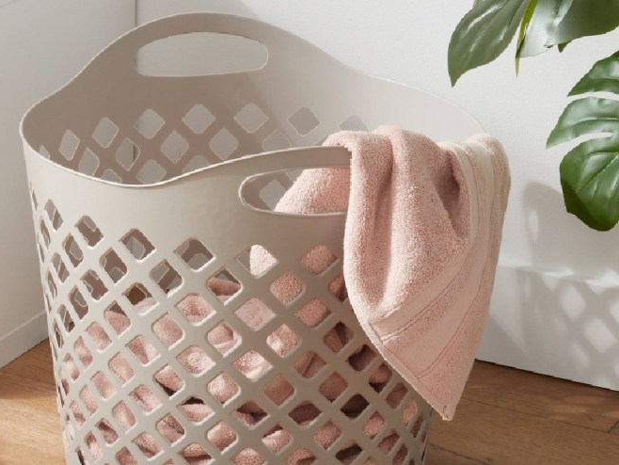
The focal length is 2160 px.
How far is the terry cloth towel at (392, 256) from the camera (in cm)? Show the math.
Edges: (445, 144), (445, 421)
Real size ~ 24.4 cm
Apparent size = 421 - 144 = 277 px
Depth = focal length * real size / apparent size = 2160 * 24.4 / 277 = 190.3 cm
